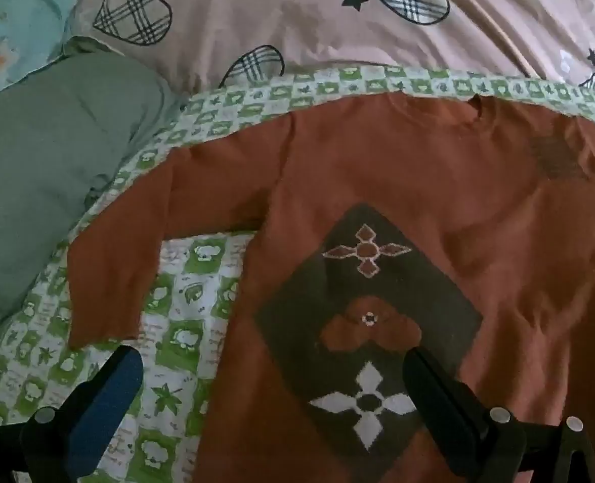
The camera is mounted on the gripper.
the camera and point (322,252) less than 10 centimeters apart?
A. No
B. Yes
A.
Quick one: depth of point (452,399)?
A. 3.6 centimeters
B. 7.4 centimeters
B.
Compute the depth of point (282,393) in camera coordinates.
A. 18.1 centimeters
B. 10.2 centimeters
A.
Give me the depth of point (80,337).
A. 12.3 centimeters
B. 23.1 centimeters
B.
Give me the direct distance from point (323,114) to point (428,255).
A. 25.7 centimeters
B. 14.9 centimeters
A.
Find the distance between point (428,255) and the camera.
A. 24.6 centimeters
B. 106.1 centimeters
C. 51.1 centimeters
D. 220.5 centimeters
A.
